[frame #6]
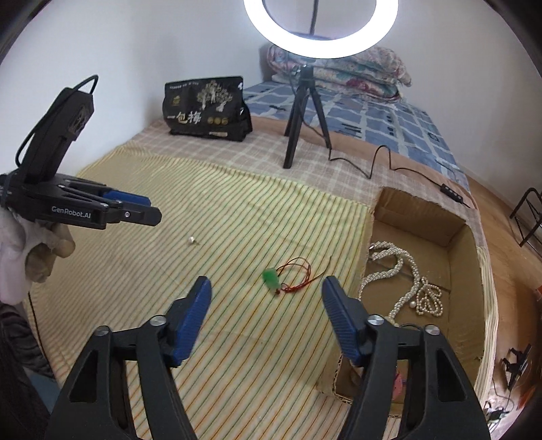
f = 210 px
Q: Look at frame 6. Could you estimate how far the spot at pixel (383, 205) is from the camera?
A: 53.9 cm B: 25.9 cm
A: B
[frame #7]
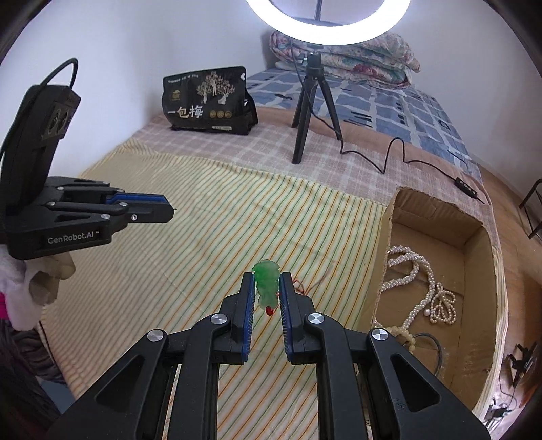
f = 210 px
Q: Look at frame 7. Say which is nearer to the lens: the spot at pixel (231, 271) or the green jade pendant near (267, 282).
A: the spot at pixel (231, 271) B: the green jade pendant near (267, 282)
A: B
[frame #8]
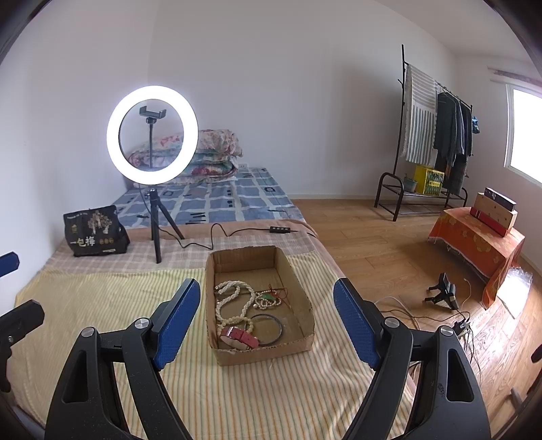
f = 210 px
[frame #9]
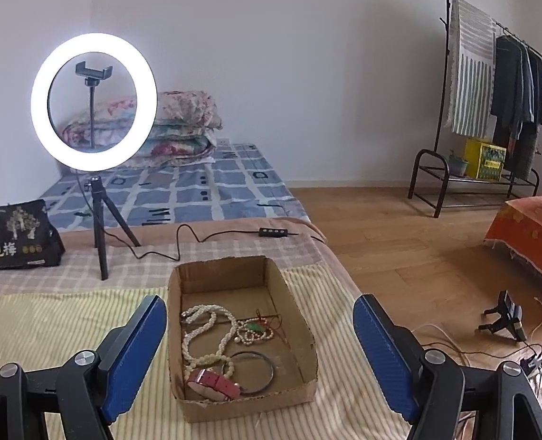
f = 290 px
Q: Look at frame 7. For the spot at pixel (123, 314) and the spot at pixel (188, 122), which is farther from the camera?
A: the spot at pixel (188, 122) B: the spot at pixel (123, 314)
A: A
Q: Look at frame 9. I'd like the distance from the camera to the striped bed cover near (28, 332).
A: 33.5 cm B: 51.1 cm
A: A
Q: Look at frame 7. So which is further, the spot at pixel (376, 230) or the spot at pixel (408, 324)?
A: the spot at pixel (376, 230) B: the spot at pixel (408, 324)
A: A
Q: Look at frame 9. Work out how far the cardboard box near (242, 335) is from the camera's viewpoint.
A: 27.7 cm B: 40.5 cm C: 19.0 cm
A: B
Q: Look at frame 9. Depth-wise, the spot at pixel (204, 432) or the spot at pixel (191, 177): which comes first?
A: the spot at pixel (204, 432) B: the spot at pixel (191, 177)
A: A
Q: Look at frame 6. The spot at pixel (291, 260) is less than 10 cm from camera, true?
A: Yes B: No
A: B
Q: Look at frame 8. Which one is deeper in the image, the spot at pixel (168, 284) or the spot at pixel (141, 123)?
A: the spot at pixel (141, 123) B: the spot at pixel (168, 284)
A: A
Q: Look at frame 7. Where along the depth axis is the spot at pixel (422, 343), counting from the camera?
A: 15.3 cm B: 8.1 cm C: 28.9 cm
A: A
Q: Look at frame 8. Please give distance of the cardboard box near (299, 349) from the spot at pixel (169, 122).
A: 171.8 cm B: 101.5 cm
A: A
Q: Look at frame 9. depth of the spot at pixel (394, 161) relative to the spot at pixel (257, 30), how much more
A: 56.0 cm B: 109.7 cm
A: A
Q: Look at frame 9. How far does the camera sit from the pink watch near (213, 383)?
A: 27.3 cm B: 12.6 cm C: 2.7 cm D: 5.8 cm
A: A
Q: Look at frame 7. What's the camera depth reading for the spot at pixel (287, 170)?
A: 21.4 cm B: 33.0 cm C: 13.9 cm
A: B
